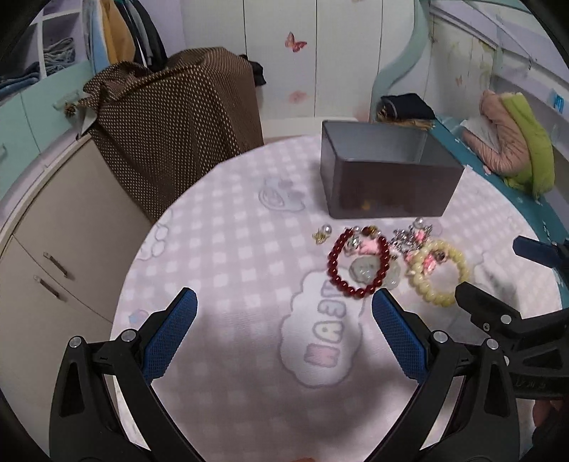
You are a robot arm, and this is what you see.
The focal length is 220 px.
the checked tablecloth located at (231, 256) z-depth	19 cm
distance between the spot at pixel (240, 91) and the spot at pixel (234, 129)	21 cm
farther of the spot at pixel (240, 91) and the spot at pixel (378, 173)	the spot at pixel (240, 91)
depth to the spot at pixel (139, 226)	77 cm
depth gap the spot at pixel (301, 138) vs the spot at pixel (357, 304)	18 cm
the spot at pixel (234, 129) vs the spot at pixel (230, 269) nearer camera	the spot at pixel (230, 269)
